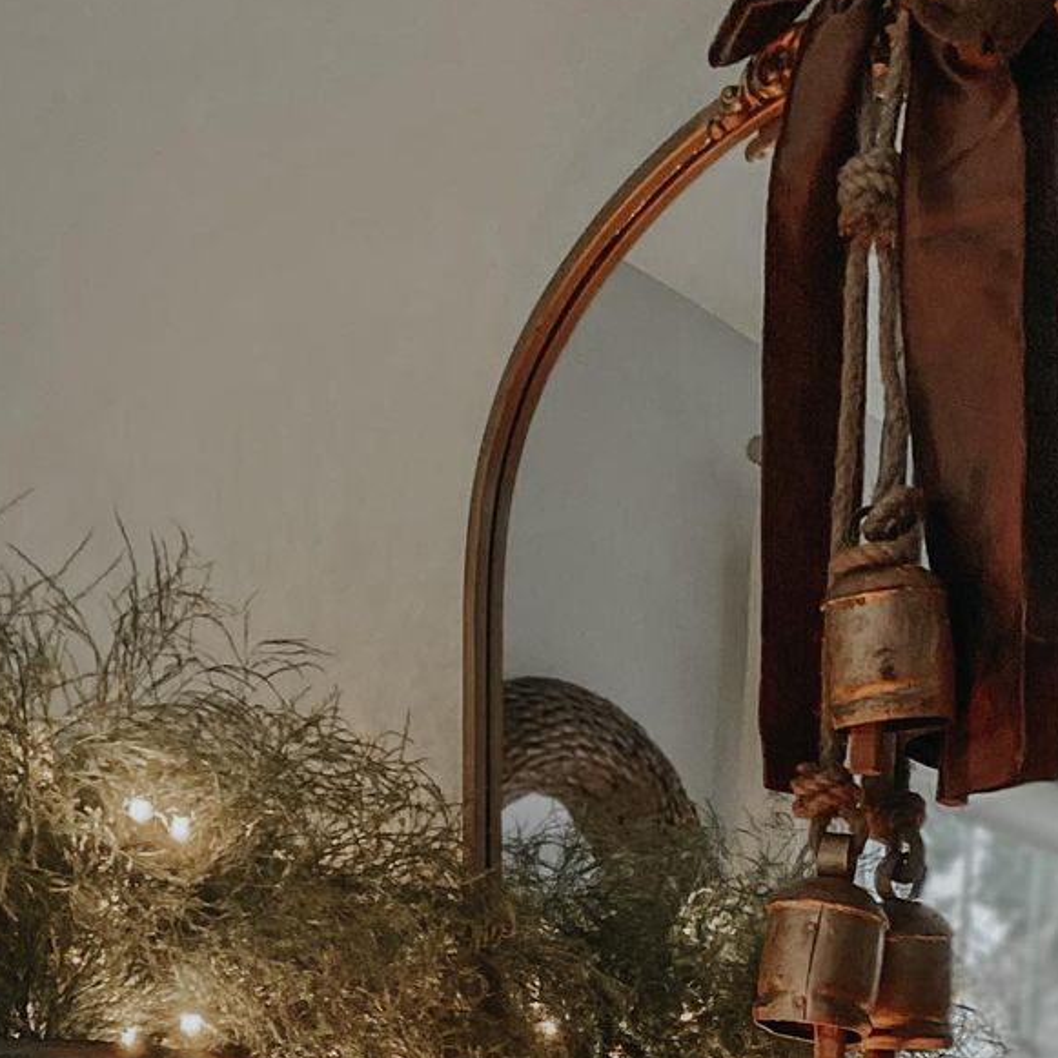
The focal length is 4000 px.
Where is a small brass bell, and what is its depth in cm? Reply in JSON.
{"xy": [822, 955], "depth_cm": 163.2}
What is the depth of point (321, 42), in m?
2.089
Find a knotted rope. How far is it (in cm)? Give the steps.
Position in the image: (873, 243)
Edge pixels: (869, 565), (893, 11)
Size in the image = √((893 - 869)² + (565 - 11)²) = 555 px
Physical size ≈ 23.3 cm
Distance = focal length · physical size / size in the image = 4000 · 23.3 / 555 = 167.9 cm
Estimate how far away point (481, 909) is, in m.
1.823
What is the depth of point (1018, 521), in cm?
166.1
